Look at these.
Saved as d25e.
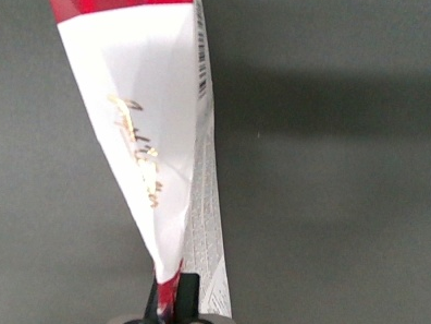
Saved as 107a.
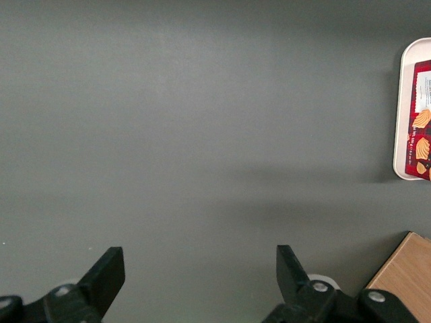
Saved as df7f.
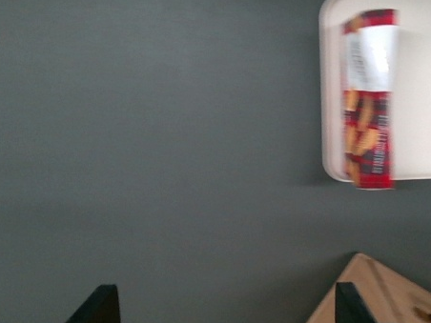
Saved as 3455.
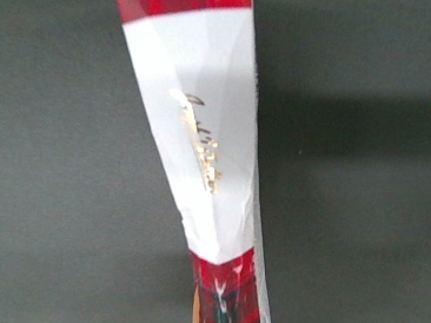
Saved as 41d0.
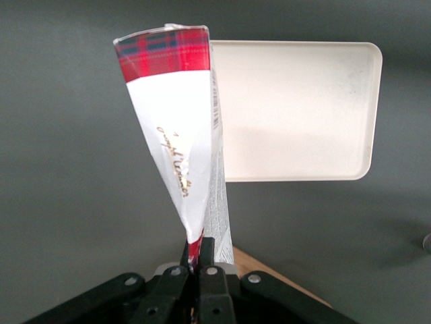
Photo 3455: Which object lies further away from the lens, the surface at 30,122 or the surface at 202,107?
the surface at 30,122
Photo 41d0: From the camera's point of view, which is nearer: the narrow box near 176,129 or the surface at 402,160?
the narrow box near 176,129
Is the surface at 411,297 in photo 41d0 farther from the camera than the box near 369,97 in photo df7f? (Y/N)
Y
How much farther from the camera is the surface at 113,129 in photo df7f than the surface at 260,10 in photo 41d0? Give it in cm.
11.3 cm
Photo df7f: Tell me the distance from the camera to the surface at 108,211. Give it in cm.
61.2 cm
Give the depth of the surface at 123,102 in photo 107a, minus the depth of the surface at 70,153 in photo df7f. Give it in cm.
-8.3 cm
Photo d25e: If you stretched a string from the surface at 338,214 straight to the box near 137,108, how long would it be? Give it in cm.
15.0 cm
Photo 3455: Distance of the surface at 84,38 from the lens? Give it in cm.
23.6 cm
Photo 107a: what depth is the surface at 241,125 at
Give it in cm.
52.0 cm
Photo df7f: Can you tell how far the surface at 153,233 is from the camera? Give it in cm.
60.6 cm
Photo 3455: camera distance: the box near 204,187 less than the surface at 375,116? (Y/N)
Y
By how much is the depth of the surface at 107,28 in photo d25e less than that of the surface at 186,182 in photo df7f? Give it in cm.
46.4 cm
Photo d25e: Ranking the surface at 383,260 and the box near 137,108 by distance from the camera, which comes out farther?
the surface at 383,260
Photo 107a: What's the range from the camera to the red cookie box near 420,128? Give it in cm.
48.7 cm
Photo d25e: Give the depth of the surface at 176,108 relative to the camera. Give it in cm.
12.3 cm
